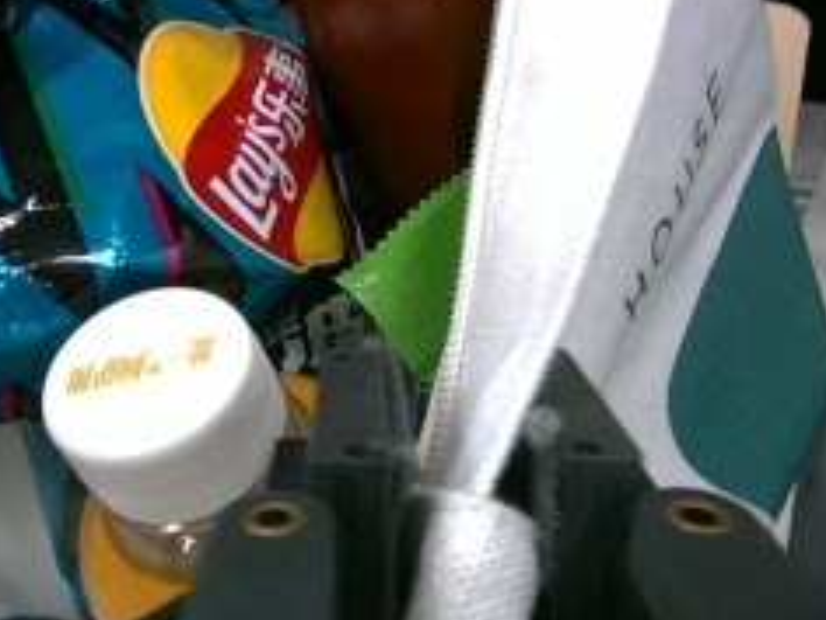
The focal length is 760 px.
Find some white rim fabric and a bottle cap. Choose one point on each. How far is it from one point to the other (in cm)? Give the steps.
White rim fabric: pixel (582, 187), depth: about 8.6 cm
Bottle cap: pixel (162, 397), depth: about 9.7 cm
Offset across the image: about 5.6 cm
Depth offset = 9.7 - 8.6 = 1.1 cm
Straight-line distance = sqrt(offset across the image^2 + depth offset^2) = sqrt(5.6^2 + 1.1^2) = 5.7 cm
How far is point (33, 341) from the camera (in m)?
0.123
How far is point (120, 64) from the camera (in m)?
0.141
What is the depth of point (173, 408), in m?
0.096
